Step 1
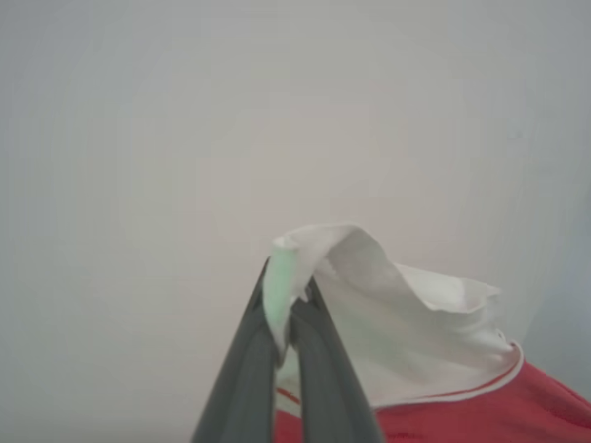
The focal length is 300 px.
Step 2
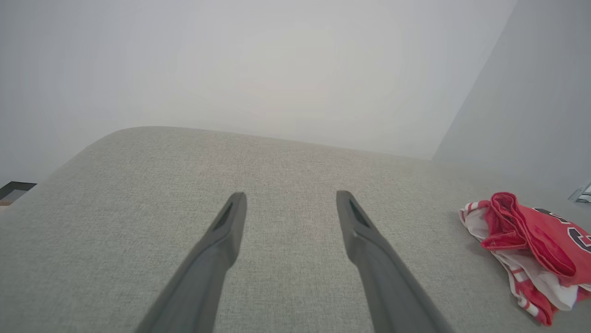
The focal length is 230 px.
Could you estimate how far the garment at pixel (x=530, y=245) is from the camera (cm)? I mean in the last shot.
22.6 centimeters
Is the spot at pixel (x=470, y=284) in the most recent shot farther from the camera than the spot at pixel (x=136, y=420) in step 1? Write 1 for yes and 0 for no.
0
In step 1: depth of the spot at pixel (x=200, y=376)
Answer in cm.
30.1 centimeters
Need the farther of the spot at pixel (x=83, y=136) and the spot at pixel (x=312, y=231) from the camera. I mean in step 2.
The spot at pixel (x=83, y=136)
